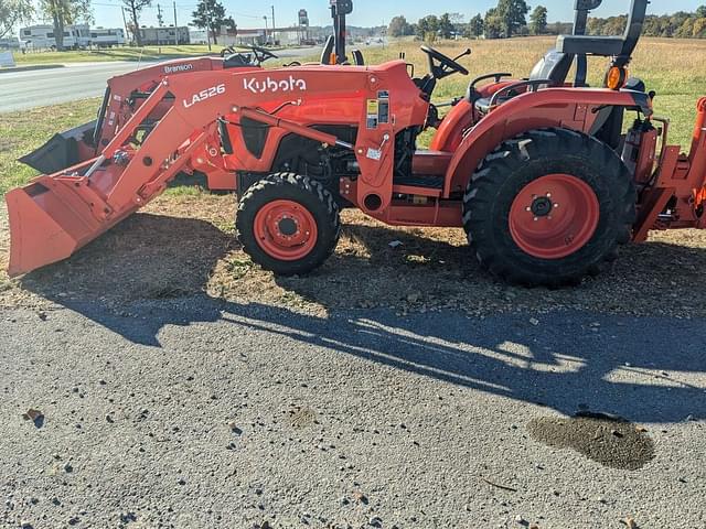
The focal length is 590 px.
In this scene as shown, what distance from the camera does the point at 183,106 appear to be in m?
4.62

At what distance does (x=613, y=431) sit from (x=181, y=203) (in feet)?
17.3

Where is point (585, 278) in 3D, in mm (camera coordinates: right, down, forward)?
(1849, 110, 4684)

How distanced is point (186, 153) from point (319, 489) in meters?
3.02

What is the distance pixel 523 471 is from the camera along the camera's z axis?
2754 mm

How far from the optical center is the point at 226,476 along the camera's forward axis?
273cm

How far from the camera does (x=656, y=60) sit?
89.7ft

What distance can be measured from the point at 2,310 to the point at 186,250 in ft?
5.19

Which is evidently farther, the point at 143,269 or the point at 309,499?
the point at 143,269

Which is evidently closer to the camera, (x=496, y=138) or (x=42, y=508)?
(x=42, y=508)

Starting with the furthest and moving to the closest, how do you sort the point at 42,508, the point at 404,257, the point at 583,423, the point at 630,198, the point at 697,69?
the point at 697,69 > the point at 404,257 > the point at 630,198 > the point at 583,423 > the point at 42,508

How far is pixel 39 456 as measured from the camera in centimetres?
286

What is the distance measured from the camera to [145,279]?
4770 millimetres

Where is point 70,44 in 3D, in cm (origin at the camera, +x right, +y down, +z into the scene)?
(-3488, -2713, 7250)

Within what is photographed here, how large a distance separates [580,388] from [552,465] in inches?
28.9

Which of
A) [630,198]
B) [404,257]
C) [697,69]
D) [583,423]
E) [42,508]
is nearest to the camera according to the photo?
[42,508]

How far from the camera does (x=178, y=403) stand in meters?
3.25

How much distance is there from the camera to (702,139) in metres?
4.70

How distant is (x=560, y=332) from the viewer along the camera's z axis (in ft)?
13.0

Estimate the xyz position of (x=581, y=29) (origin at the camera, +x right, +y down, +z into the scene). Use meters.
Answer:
(2.13, -2.19, 5.48)

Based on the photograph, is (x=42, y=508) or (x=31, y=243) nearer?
(x=42, y=508)

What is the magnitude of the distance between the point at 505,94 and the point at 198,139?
2.73 metres

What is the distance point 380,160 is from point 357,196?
36cm
